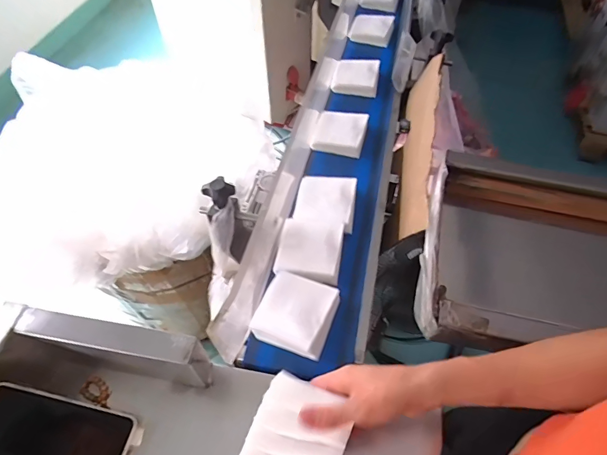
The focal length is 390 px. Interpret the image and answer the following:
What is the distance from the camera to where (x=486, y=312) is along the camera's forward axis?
47.0 centimetres

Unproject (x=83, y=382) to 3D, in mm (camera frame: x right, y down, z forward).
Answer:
(-276, 195, 501)

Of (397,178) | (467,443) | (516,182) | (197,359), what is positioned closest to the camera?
(467,443)

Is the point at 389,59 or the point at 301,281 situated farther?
the point at 389,59

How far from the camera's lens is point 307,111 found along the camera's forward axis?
2.579ft

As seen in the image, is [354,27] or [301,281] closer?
[301,281]

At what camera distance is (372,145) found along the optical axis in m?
0.784

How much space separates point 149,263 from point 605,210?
0.828 metres

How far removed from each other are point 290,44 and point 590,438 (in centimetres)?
182.2

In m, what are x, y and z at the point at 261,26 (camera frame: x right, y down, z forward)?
(-0.169, -0.826, 1.654)

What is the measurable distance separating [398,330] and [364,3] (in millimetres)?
1003

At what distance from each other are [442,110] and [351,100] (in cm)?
52.1

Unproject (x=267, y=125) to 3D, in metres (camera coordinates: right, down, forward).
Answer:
(-0.180, -0.529, 2.069)

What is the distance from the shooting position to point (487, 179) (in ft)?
2.033

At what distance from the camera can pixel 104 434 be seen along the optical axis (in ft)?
1.477

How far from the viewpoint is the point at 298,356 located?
1.702ft

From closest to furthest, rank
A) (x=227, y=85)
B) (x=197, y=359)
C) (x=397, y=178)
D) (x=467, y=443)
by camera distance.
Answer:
(x=467, y=443) < (x=197, y=359) < (x=397, y=178) < (x=227, y=85)

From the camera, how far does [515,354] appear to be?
38.9 centimetres

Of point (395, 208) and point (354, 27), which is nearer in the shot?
point (395, 208)

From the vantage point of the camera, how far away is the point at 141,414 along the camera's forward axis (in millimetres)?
483

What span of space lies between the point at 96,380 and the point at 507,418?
0.485m

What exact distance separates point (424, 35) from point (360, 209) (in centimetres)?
74.8

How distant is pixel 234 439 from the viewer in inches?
19.13
